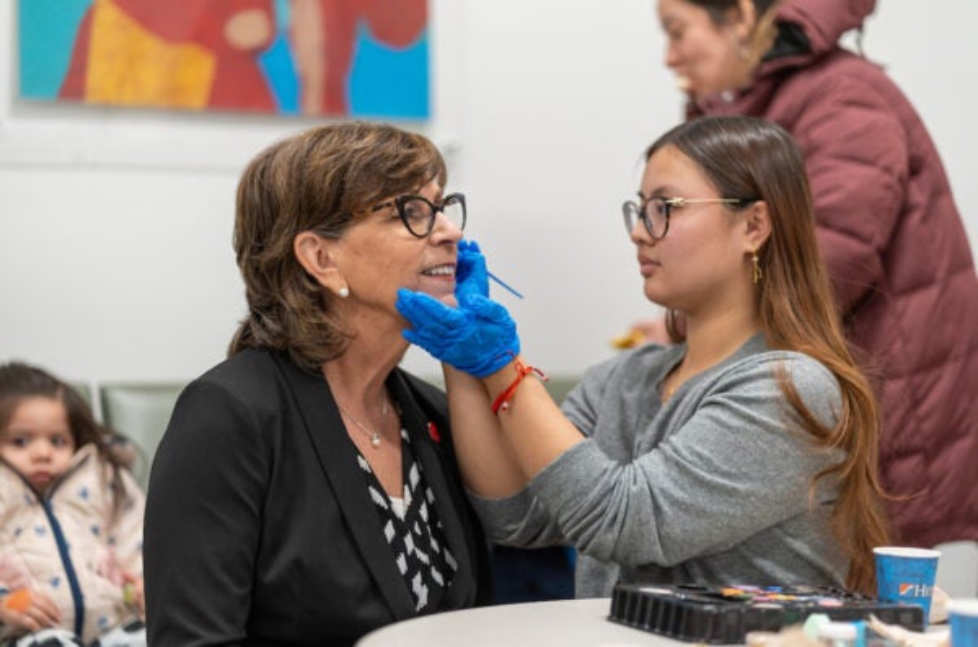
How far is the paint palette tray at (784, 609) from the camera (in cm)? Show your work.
Edge pixels: (609, 611), (923, 619)
Physical span ≈ 33.8 cm
Span in pixels = √((923 − 609)² + (619 − 611)²) = 314 px
Focal length ≈ 1320 px
Depth = focal length × physical span ÷ span in pixels = 1320 × 33.8 ÷ 314 = 142.1 cm
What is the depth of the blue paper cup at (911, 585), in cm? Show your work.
Edge pixels: (926, 548), (926, 624)
Physical span ≈ 8.7 cm
Span in pixels = 624 − 548 = 76 px
Depth = focal length × physical span ÷ span in pixels = 1320 × 8.7 ÷ 76 = 151.1 cm
